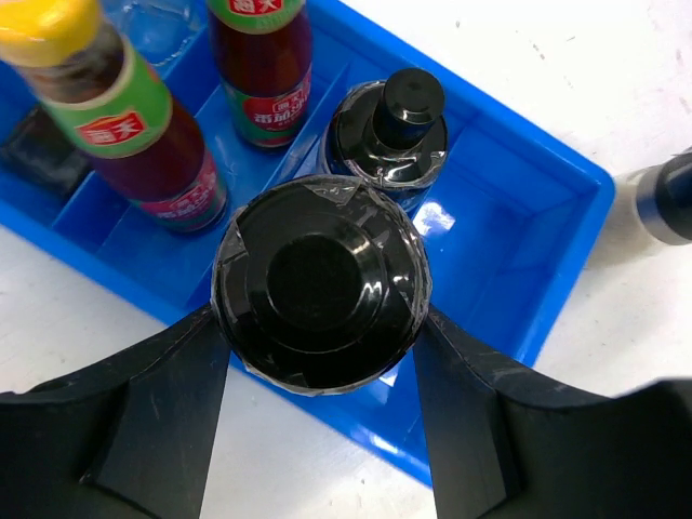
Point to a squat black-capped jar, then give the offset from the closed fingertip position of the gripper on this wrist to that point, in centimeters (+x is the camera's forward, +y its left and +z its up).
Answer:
[321, 283], offset (-4.4, -0.1, 1.2)

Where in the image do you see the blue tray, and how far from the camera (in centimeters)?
(547, 234), 26.9 centimeters

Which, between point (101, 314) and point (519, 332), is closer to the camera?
point (519, 332)

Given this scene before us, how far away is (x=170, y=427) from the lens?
9.4 centimetres

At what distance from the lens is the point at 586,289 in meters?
0.320

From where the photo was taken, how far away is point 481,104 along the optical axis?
237mm

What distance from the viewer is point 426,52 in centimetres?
33.3

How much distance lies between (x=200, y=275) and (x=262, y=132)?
10.4 centimetres

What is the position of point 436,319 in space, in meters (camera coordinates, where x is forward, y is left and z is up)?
(0.123, -0.028, -0.016)

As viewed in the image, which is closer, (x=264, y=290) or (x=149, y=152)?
(x=264, y=290)

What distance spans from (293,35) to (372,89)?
0.042 metres

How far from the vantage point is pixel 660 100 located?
35.0cm

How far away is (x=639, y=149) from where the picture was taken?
0.342 metres

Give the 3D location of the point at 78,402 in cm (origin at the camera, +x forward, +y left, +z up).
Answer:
(6.2, 3.8, -2.1)

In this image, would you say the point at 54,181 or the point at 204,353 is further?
the point at 54,181

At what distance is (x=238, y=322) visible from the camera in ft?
0.362

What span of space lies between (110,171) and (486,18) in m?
0.317

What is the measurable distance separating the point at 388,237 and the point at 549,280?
0.532 feet

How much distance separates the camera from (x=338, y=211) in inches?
4.29
